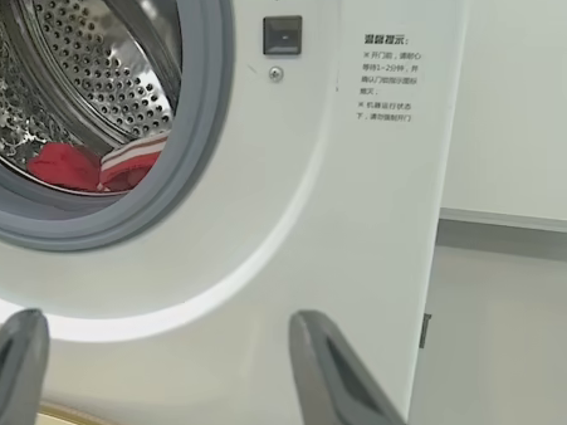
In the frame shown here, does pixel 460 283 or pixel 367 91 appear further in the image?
pixel 460 283

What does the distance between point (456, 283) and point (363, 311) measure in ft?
1.968

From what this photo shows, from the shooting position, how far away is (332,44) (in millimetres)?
358

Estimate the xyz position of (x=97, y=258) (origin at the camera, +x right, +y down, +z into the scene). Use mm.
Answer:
(-140, 32, 458)

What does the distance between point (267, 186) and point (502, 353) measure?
0.547 m

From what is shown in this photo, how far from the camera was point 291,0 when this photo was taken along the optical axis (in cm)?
36.1

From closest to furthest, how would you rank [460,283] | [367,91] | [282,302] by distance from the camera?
[367,91], [282,302], [460,283]

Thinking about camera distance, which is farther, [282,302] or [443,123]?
[282,302]

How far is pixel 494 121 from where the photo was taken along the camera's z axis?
3.073 ft

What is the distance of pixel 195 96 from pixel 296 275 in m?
0.128

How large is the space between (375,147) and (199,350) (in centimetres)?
19.3

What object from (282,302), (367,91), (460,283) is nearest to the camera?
(367,91)

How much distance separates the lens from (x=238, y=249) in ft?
1.401

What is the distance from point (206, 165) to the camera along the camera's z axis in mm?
410

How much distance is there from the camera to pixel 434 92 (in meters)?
0.352

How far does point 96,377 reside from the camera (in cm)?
49.1

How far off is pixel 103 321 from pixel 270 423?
15.5cm

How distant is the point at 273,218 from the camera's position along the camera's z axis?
41.4cm

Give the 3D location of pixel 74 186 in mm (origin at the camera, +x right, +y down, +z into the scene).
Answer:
(-178, -25, 524)

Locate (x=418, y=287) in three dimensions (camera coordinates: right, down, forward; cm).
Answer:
(7.9, 4.6, 40.1)

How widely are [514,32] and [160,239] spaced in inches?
24.38

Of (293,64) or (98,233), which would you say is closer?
(293,64)

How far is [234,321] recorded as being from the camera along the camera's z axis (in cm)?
43.5
